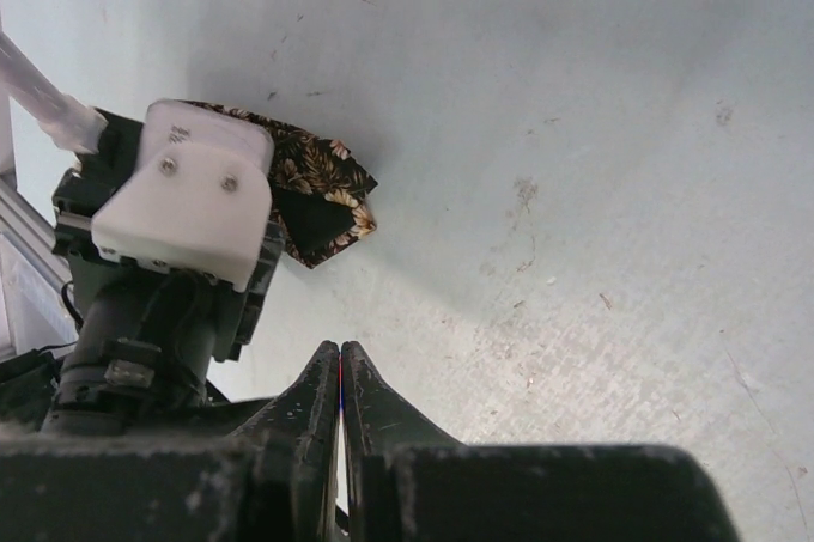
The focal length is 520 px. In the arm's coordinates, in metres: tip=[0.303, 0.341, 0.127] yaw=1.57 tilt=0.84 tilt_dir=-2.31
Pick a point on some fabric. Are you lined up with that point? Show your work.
Fabric: pixel (320, 184)
Where the gripper would land if lowered vertically: (506, 255)
Gap right in the picture ≈ -0.097 m
Gap up in the picture ≈ 0.025 m
Picture right, in the arm's axes = (cos(yaw), sin(yaw)) = (cos(1.57), sin(1.57)) = (0.001, 1.000)
Picture up, in the arm's axes = (-sin(yaw), cos(yaw)) = (-1.000, 0.001)
Move = gap right × picture right + gap up × picture up = -0.097 × (0.001, 1.000) + 0.025 × (-1.000, 0.001) = (-0.025, -0.097) m
Goal = tip + move = (0.303, 0.341) + (-0.025, -0.097) = (0.278, 0.244) m
Distance to move = √((-0.025)² + (-0.097)²) = 0.100 m
Lined up (within 0.02 m)? 0.100 ≥ 0.02, so no
